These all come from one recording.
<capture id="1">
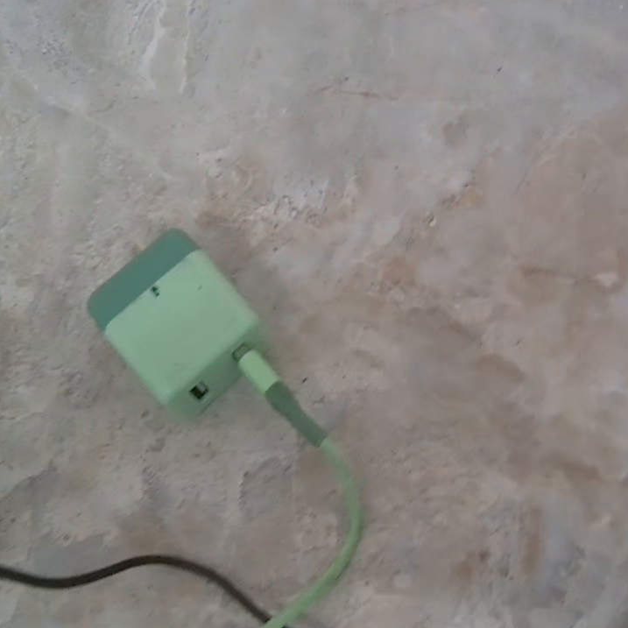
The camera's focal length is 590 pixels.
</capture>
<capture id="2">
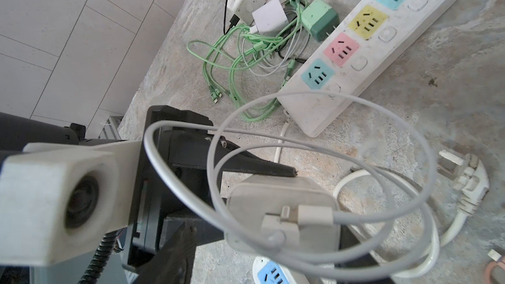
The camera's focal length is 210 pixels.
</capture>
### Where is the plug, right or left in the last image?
right

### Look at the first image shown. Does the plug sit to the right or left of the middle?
left

